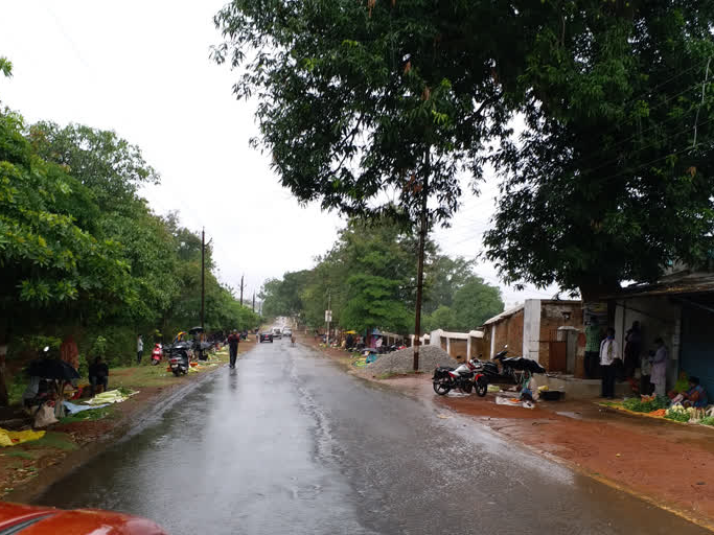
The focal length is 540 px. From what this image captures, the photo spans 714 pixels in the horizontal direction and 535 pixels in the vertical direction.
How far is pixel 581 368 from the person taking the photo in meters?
19.7

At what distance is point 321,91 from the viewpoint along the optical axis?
40.6ft

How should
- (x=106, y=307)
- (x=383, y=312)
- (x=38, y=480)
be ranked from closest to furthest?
(x=38, y=480), (x=106, y=307), (x=383, y=312)

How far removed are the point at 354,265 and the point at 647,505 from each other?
3723 cm

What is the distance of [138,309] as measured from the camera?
1451 cm

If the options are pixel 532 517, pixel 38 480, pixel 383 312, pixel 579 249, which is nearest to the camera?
pixel 532 517

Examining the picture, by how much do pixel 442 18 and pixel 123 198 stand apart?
21912mm

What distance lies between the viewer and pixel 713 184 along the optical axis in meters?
13.4

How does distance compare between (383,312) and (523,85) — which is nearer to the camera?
(523,85)

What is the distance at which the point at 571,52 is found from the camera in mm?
12481

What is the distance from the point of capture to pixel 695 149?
481 inches

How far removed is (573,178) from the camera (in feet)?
44.2

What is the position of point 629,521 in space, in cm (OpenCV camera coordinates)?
(288, 269, 579)

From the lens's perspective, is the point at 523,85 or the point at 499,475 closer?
the point at 499,475

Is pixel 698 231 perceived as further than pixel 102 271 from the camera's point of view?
Yes

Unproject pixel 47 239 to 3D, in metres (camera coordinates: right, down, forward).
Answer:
(-4.62, -0.41, 8.05)

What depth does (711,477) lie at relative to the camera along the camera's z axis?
7.67 m

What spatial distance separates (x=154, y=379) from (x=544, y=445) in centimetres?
1632

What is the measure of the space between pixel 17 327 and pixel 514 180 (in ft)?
43.2

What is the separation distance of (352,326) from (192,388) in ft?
67.9

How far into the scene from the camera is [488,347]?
1062 inches

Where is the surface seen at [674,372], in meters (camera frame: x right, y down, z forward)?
(8.20, 2.71, 14.18)

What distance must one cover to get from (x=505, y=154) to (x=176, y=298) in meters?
33.1
